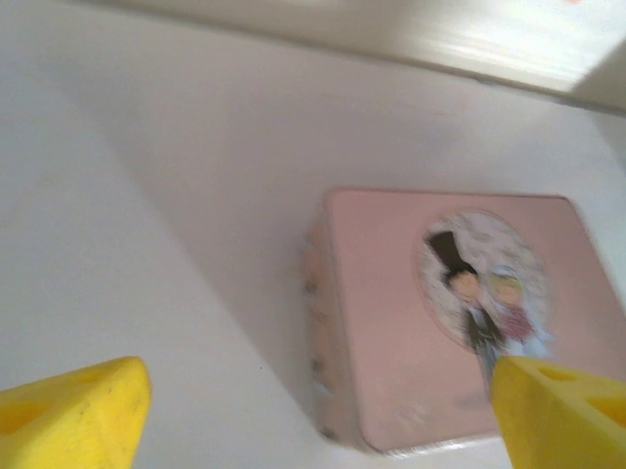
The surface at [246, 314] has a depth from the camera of 30.9 cm.
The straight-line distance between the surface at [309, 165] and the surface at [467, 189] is 18.7 cm.
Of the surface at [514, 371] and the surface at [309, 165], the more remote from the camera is the surface at [309, 165].
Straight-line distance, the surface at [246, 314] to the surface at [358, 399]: 12.2 cm.
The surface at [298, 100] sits 42.8 cm from the camera.
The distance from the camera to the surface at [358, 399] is 22.2 cm.
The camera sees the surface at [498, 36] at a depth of 52.2 cm.
